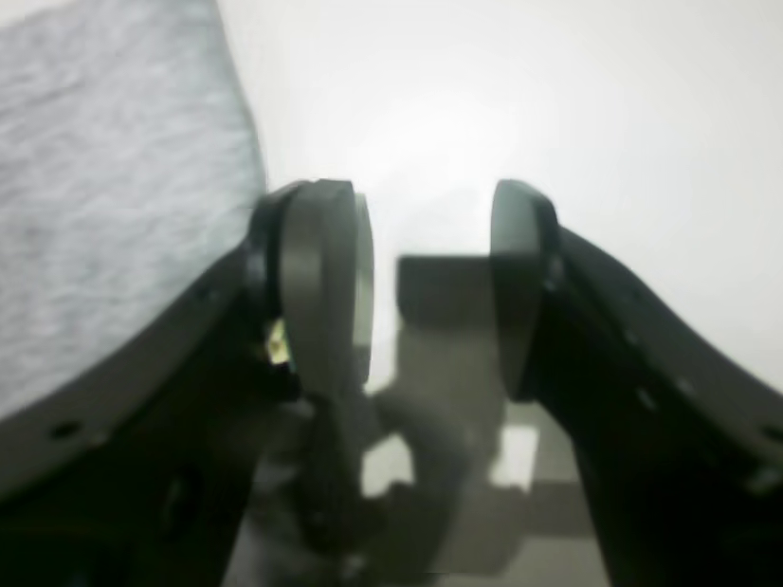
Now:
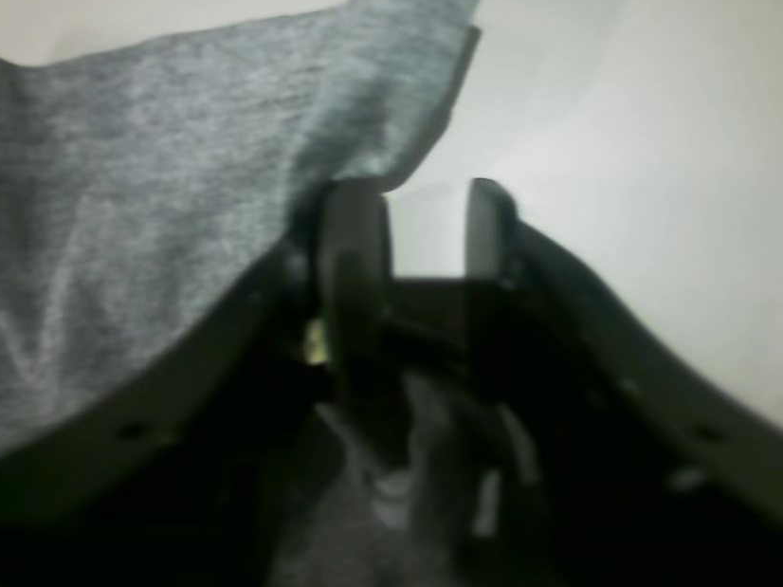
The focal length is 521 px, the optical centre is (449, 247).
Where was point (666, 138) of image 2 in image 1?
[303, 143]
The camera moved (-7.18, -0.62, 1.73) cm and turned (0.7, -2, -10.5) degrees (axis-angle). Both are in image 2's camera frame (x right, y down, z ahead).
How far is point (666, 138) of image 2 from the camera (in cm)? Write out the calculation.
Match in image 1: (303, 143)
Lens distortion: small
Corrected for the turn = (303, 143) rotated by (-0.7, 2, 10.5) degrees = (343, 128)
Shift in x = 343 - 666 = -323 px
Pixels from centre = 343 - 449 = -106 px
Depth = (focal length * move right - pixels from centre * move ahead) / shift = (521 * (-7.18) - (-106) * 1.73) / (-323) = (-3740.78 - (-183.38)) / (-323) = -3557.4 / (-323) = 11.0 cm
